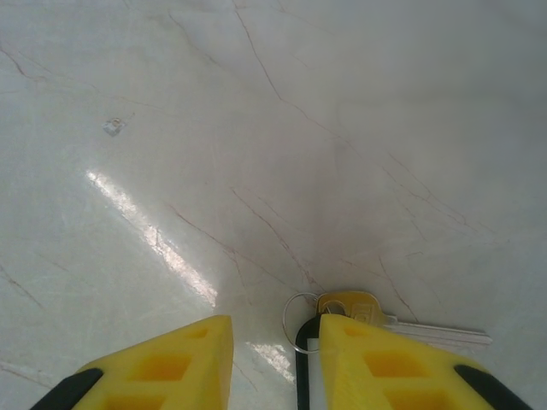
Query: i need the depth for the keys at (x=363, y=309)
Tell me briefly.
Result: Maybe 10.3 centimetres.
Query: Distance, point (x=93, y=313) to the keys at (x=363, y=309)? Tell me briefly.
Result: Just about 9.2 centimetres.
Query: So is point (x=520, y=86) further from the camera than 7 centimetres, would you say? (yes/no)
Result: yes
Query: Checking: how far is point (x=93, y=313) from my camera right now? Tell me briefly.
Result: The camera is 11.7 centimetres from point (x=93, y=313).
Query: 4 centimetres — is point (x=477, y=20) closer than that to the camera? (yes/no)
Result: no
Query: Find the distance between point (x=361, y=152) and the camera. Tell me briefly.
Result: Estimated at 10.0 centimetres.
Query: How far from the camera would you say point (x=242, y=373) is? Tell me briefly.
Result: Looks like 11.2 centimetres.
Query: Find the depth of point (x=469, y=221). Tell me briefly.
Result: Close to 9.8 centimetres.
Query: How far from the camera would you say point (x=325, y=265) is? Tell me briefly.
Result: Roughly 10.5 centimetres from the viewpoint.
